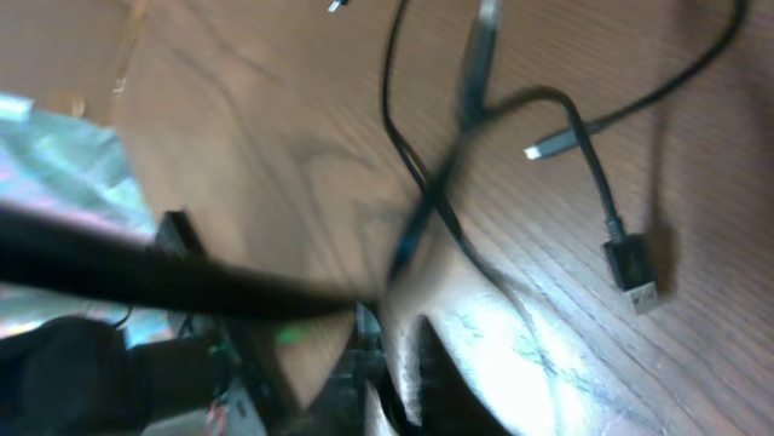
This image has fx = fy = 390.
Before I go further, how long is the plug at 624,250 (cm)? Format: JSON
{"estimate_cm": 3.4}

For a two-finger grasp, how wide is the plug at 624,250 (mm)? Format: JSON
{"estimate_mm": 16}

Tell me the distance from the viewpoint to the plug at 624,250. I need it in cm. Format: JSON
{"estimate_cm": 17.7}

